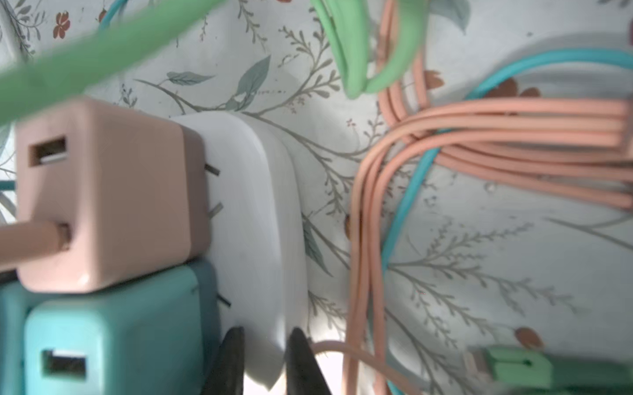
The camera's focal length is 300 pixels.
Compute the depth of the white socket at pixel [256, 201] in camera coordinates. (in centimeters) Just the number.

9.6

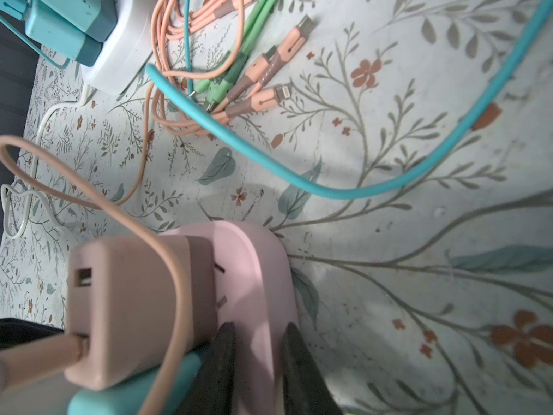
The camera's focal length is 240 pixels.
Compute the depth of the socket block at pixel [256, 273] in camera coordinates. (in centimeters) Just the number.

9.7

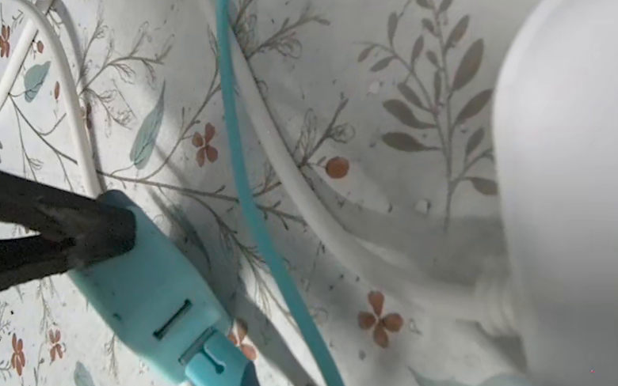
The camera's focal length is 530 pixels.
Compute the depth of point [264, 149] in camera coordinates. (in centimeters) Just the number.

16.5

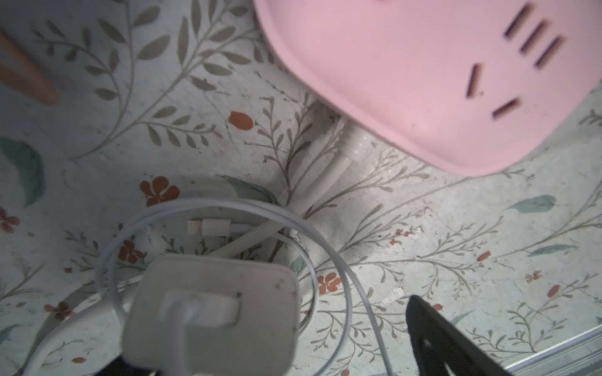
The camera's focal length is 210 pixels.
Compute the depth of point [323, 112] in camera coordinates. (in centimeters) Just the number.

8.5

